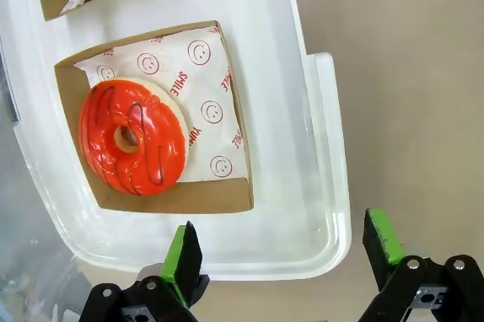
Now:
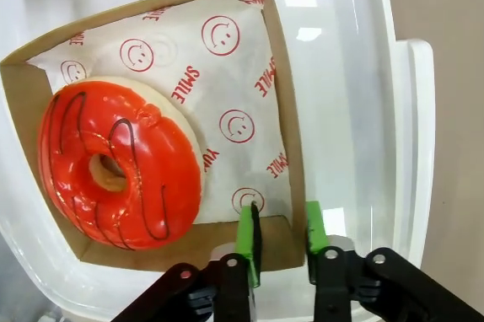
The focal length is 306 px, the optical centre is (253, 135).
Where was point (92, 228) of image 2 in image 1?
[112, 176]
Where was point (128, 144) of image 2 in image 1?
[139, 119]
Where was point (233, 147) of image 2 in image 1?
[210, 127]
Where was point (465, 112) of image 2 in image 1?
[385, 103]
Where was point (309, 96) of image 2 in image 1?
[257, 91]
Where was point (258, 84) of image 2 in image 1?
[223, 84]
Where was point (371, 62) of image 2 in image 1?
[297, 67]
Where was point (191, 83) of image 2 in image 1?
[183, 83]
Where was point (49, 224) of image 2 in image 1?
[79, 188]
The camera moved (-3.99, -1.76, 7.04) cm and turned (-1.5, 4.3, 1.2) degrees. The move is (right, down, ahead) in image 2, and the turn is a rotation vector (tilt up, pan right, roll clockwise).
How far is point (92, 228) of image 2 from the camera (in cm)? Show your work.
Same point in image 1: (112, 176)
Lens distortion: too large to triangulate
Depth by eye ≈ 13.3 cm
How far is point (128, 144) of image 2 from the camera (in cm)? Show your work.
Same point in image 1: (139, 119)
Lens distortion: too large to triangulate
Depth by eye ≈ 11.9 cm
